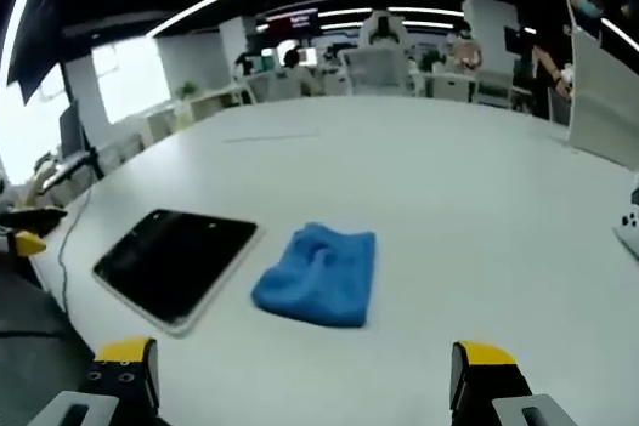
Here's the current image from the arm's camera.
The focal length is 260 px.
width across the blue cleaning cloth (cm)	8.9
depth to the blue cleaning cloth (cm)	20.6
